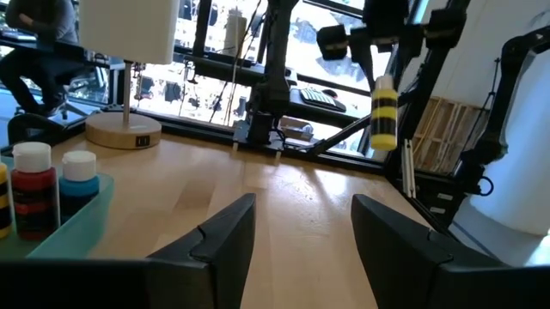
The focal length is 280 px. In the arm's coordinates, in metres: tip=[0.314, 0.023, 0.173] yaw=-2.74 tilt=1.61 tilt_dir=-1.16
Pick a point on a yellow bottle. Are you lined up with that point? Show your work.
Yellow bottle: at (4, 198)
Where the gripper would land, going straight down: below the image
Gap right in the image: about -0.252 m
Gap up in the image: about 0.143 m
Image right, in the arm's axes = (cos(yaw), sin(yaw)) = (cos(-2.74), sin(-2.74)) = (-0.920, -0.391)
Image up, in the arm's axes = (-sin(yaw), cos(yaw)) = (0.391, -0.920)
Move = gap right * image right + gap up * image up = -0.252 * (-0.920, -0.391) + 0.143 * (0.391, -0.920) = (0.288, -0.033) m
Goal = tip + move = (0.314, 0.023) + (0.288, -0.033) = (0.602, -0.010) m
Distance to move = sqrt(0.288^2 + (-0.033)^2) = 0.290 m
Lined up (within 0.02 m)? 0.290 >= 0.02, so no
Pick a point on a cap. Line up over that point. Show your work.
Cap: at (33, 151)
Where the gripper would land, going straight down: below the image
Gap right in the image: about -0.230 m
Gap up in the image: about 0.150 m
Image right, in the arm's axes = (cos(yaw), sin(yaw)) = (cos(-2.74), sin(-2.74)) = (-0.920, -0.391)
Image up, in the arm's axes = (-sin(yaw), cos(yaw)) = (0.391, -0.920)
Move = gap right * image right + gap up * image up = -0.230 * (-0.920, -0.391) + 0.150 * (0.391, -0.920) = (0.270, -0.048) m
Goal = tip + move = (0.314, 0.023) + (0.270, -0.048) = (0.584, -0.025) m
Distance to move = sqrt(0.270^2 + (-0.048)^2) = 0.274 m
Lined up before moving (within 0.02 m)? 0.274 >= 0.02, so no
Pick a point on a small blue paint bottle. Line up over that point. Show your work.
Small blue paint bottle: at (79, 180)
Where the gripper would land, going straight down: below the image
Gap right in the image: about -0.186 m
Gap up in the image: about 0.148 m
Image right, in the arm's axes = (cos(yaw), sin(yaw)) = (cos(-2.74), sin(-2.74)) = (-0.920, -0.391)
Image up, in the arm's axes = (-sin(yaw), cos(yaw)) = (0.391, -0.920)
Move = gap right * image right + gap up * image up = -0.186 * (-0.920, -0.391) + 0.148 * (0.391, -0.920) = (0.229, -0.063) m
Goal = tip + move = (0.314, 0.023) + (0.229, -0.063) = (0.543, -0.040) m
Distance to move = sqrt(0.229^2 + (-0.063)^2) = 0.238 m
Lined up before moving (within 0.02 m)? 0.238 >= 0.02, so no
